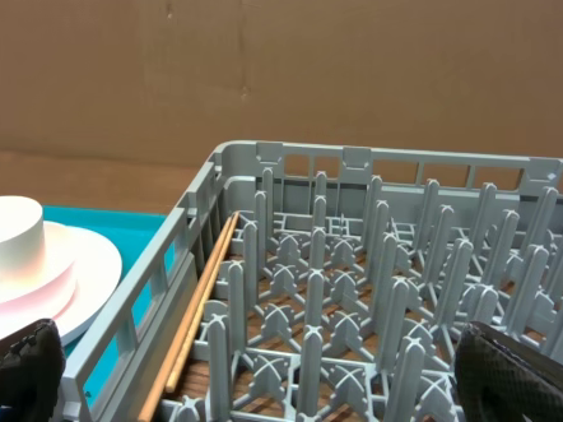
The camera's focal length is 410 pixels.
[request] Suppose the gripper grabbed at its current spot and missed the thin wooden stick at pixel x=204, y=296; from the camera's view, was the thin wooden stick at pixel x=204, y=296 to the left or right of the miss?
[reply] left
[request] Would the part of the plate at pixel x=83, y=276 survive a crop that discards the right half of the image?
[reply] yes
